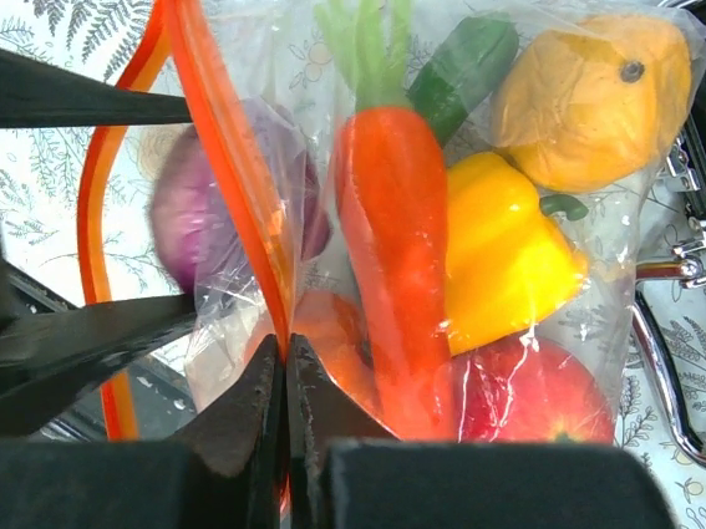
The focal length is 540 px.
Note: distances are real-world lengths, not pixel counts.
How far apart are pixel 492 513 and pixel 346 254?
166 mm

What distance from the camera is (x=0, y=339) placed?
0.16 meters

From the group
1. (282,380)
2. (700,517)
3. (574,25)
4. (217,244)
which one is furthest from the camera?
(700,517)

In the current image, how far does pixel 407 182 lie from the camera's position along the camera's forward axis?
191mm

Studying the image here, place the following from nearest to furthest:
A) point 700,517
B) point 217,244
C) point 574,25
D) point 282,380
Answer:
point 282,380 → point 217,244 → point 574,25 → point 700,517

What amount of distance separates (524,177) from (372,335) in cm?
8.1

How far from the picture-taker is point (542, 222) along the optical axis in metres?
0.21

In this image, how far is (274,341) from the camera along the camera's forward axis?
13.5cm

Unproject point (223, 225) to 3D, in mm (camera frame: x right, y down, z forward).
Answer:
(-41, -12, 167)

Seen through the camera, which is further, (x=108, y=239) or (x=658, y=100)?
(x=108, y=239)

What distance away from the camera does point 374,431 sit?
3.23 inches

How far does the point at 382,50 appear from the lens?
239 mm

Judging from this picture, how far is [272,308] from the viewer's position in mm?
125

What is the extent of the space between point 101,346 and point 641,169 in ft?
0.61

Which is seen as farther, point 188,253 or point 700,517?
point 700,517

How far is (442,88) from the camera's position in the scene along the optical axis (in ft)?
0.71

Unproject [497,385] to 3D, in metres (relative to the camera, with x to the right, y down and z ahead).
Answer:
(0.054, 0.046, 0.212)

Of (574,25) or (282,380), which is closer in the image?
(282,380)

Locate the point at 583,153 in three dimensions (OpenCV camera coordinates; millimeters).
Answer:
(76, -37, 189)

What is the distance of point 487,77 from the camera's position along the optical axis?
208 mm

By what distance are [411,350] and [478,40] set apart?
118 millimetres

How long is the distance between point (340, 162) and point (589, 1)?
0.12 m

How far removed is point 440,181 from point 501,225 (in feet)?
0.10
